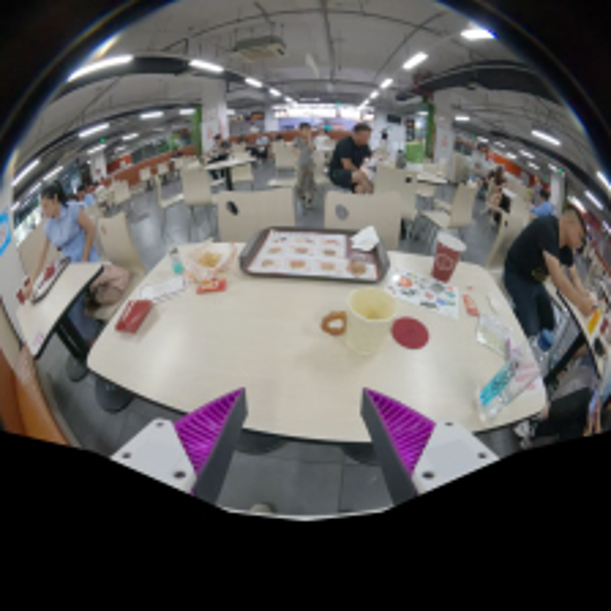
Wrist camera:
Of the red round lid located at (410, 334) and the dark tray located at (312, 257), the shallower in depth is the red round lid.
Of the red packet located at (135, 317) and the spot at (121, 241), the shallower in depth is the red packet located at (135, 317).
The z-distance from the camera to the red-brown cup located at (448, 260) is 0.59m.
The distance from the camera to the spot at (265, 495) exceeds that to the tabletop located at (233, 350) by 0.27m.
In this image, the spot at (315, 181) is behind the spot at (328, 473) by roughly 1.97m.
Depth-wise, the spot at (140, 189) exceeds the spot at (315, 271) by 3.88m.
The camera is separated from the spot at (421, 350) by 0.45m.
